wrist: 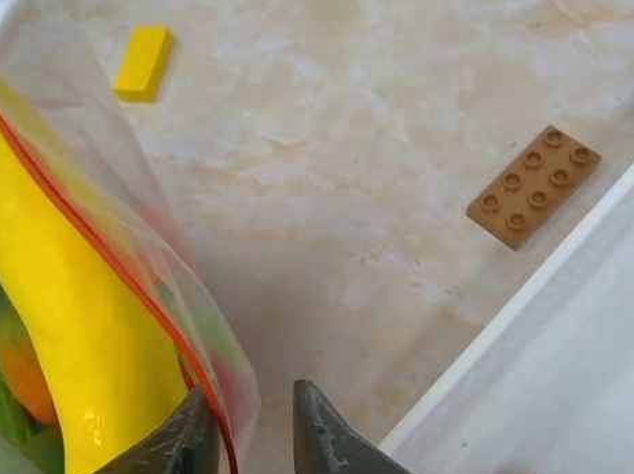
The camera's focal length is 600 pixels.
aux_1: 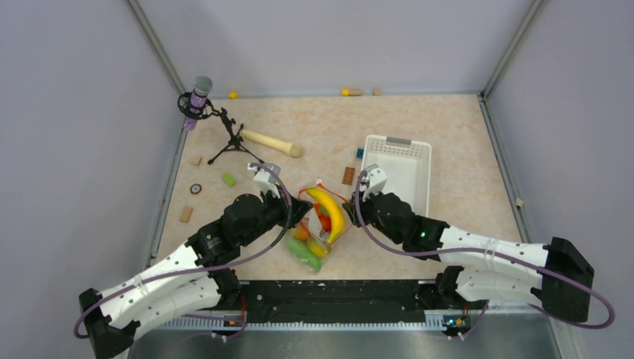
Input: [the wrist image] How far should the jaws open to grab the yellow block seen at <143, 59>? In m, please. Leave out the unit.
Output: 0.030
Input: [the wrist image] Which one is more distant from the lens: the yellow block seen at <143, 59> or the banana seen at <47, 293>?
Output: yellow block
